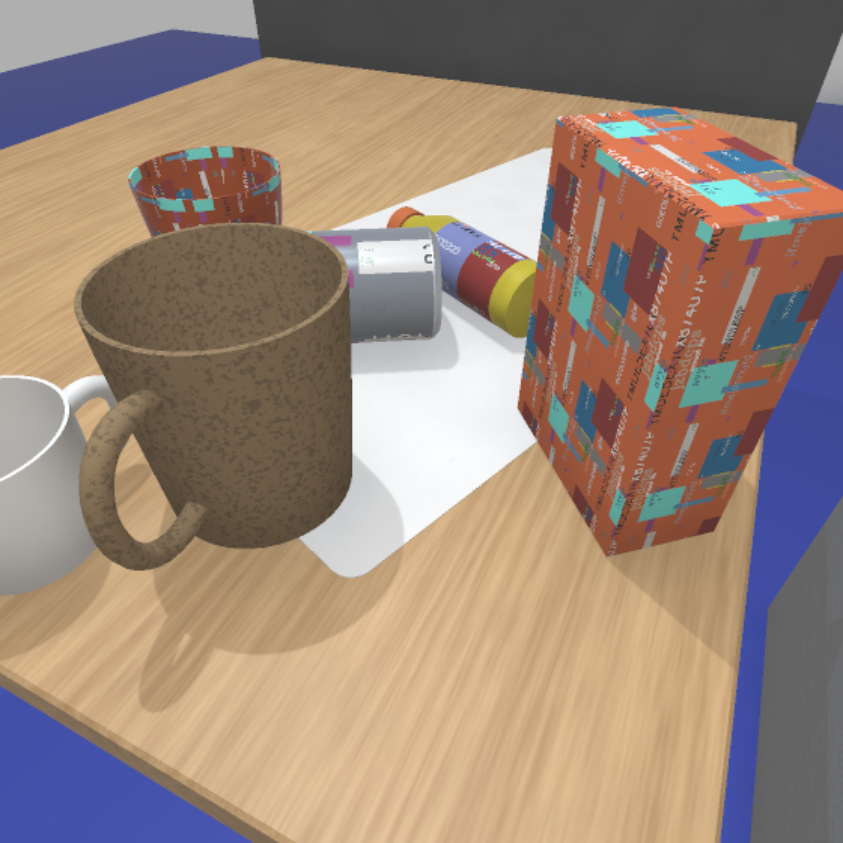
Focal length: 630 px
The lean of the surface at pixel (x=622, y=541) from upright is 0 deg.
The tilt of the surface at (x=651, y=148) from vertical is 90 deg.
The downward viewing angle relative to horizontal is 42 deg.
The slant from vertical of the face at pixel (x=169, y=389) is 2 deg.
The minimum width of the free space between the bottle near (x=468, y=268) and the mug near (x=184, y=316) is 0.12 meters.
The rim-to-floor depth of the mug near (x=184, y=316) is 0.10 meters.
